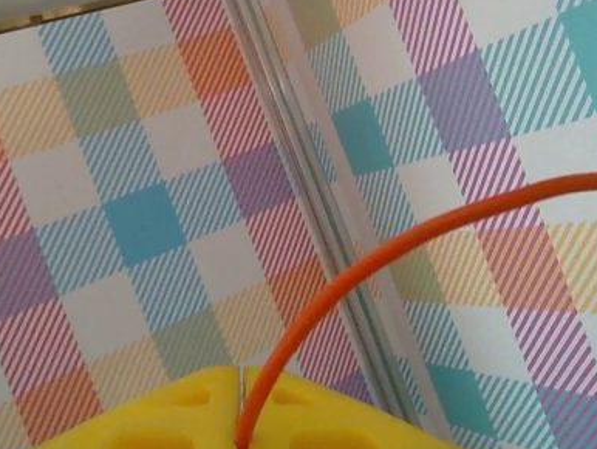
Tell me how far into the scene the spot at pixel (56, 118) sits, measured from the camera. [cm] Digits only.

72.4

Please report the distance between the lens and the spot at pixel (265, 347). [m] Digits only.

0.837

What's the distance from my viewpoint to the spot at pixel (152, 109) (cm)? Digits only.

78.3

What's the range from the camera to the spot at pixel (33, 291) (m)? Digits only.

0.701

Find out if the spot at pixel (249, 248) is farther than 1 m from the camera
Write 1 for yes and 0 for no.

0

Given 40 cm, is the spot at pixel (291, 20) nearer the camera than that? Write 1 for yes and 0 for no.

0

